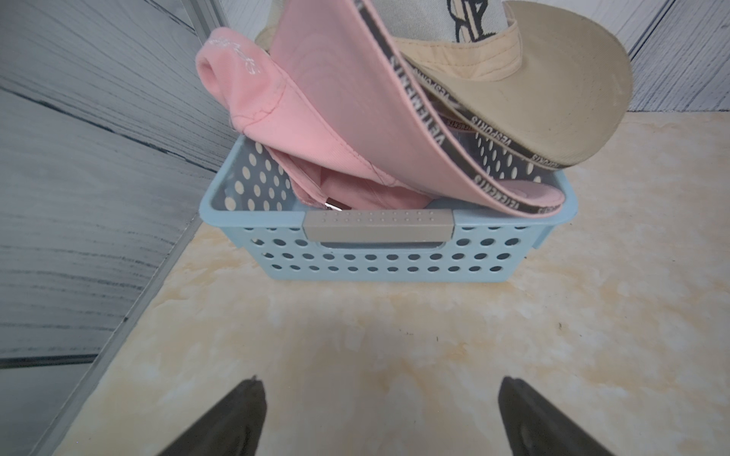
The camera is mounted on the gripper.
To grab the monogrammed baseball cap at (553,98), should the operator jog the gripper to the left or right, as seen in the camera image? right
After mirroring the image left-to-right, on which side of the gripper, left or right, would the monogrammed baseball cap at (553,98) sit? left
